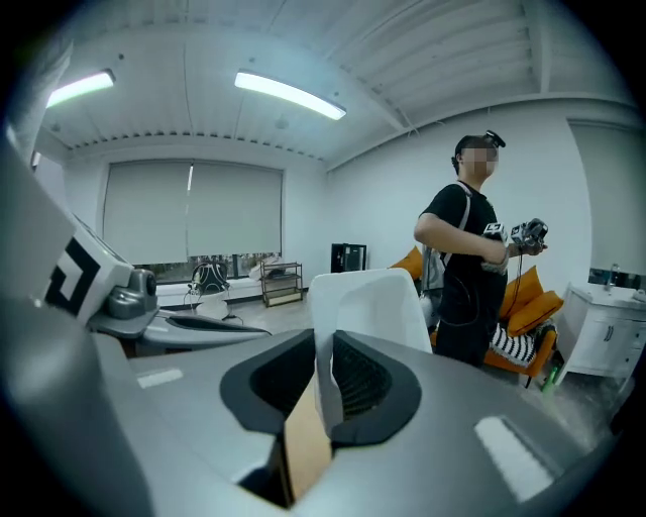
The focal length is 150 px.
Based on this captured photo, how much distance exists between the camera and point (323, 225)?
3319 mm

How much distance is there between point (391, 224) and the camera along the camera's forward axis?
2.13 metres

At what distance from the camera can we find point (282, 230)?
2943 mm

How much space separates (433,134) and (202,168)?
3.60m

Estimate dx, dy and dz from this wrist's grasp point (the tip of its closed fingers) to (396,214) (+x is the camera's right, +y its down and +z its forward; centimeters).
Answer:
(102.8, -65.3, 194.0)

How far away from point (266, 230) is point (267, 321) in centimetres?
169.5

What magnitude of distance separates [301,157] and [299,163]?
0.15 meters

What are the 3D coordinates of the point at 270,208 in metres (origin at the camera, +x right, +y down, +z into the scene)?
(-1.079, -0.929, 2.803)

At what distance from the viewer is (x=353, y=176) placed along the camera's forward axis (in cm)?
263.9

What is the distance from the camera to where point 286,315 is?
84.09 inches

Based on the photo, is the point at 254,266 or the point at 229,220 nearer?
the point at 229,220

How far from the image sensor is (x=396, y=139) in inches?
73.35

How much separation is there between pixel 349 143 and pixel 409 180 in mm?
1335

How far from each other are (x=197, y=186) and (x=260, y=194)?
3.809 ft

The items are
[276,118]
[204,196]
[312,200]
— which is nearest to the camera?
[276,118]

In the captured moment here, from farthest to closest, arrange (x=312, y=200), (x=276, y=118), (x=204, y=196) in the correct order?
(x=312, y=200)
(x=204, y=196)
(x=276, y=118)

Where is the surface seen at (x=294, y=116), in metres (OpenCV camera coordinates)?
(-0.440, -1.970, 1.686)

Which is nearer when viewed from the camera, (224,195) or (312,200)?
(224,195)

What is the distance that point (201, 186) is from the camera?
206.9cm

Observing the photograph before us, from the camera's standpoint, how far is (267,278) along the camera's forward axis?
2.59 metres

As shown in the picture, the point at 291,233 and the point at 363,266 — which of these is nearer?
the point at 363,266

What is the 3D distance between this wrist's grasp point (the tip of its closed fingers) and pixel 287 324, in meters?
2.03

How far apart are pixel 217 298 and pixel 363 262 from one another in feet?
7.28

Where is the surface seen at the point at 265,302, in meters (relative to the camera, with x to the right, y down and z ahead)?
(-1.002, 0.781, 2.418)

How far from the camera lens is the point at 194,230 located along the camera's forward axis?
83.29 inches

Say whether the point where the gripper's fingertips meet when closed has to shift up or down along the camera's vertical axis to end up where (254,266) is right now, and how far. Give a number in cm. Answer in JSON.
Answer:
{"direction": "down", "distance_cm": 14.0}

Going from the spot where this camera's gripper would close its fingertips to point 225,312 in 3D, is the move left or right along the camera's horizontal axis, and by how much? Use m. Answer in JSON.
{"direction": "left", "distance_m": 1.411}
